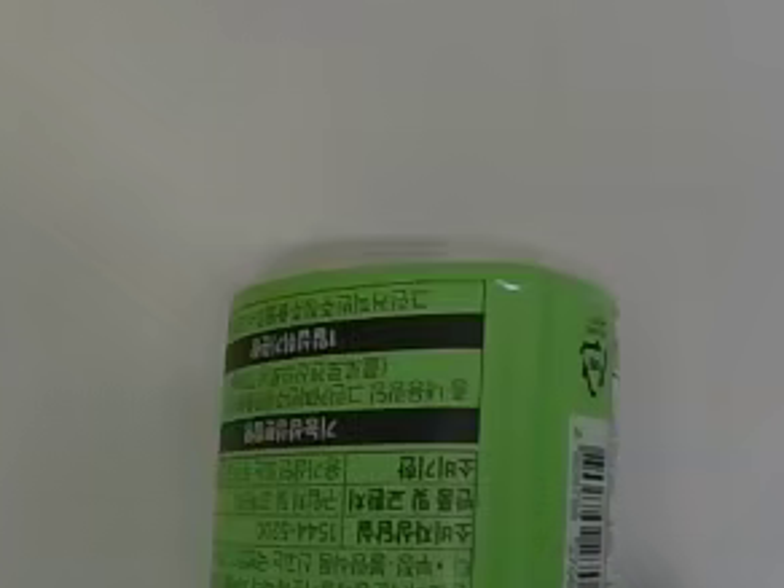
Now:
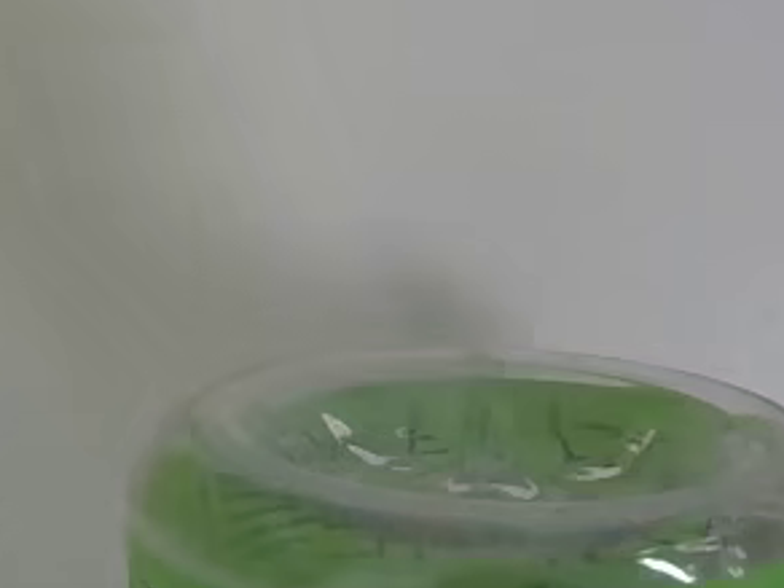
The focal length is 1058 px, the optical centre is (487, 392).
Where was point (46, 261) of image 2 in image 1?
[79, 136]
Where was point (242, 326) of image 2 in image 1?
[244, 188]
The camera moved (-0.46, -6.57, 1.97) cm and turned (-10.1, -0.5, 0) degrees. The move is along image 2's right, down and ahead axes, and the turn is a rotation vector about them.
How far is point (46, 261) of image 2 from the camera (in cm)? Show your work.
Match in image 1: (79, 136)
Lens distortion: small
Without the rotation = (79, 136) rotated by (10.1, 0.5, 0) degrees = (65, -71)
Parallax in y = -71 - 261 = -332 px
Pixels from centre = -71 - 392 = -463 px
Depth = (focal length * move down - pixels from centre * move ahead) / parallax = (1058 * (-6.57) - (-463) * 1.97) / (-332) = (-6951.06 - (-912.11)) / (-332) = -6038.95 / (-332) = 18.2 cm
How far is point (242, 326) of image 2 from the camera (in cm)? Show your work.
Match in image 1: (244, 188)
Lens distortion: small
Without the rotation = (244, 188) rotated by (10.1, 0.5, 0) degrees = (241, -14)
Parallax in y = -14 - 326 = -340 px
Pixels from centre = -14 - 392 = -406 px
Depth = (focal length * move down - pixels from centre * move ahead) / parallax = (1058 * (-6.57) - (-406) * 1.97) / (-340) = (-6951.06 - (-799.82)) / (-340) = -6151.24 / (-340) = 18.1 cm
